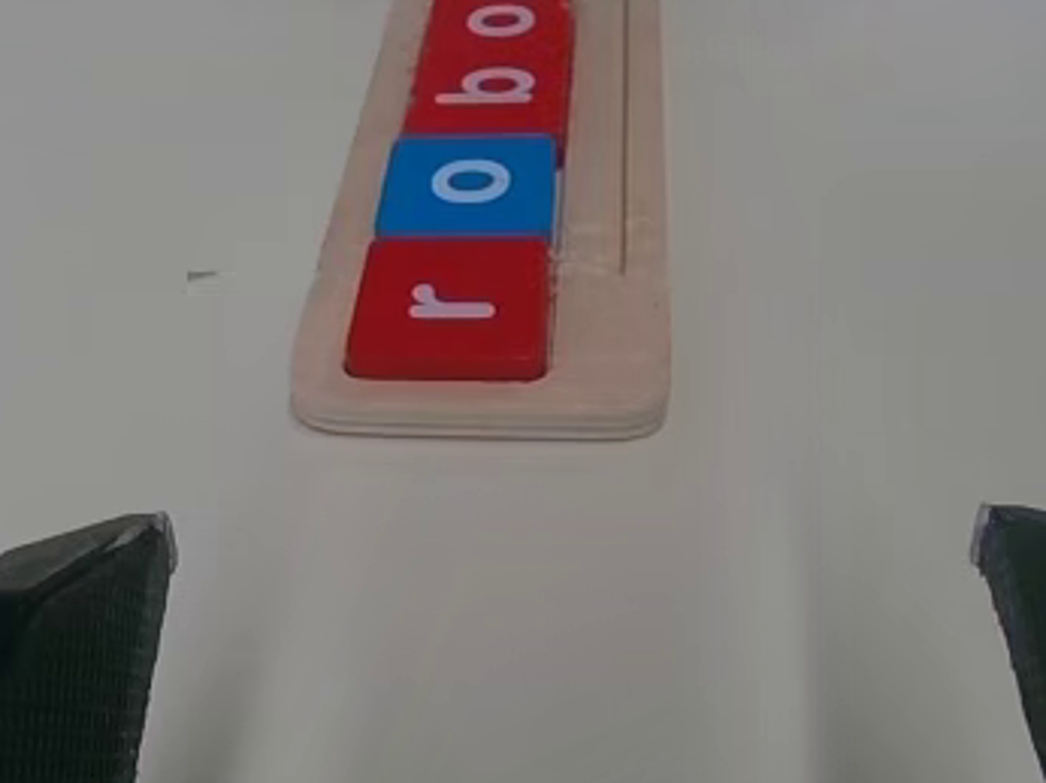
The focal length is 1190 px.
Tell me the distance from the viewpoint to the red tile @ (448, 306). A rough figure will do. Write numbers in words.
seven inches
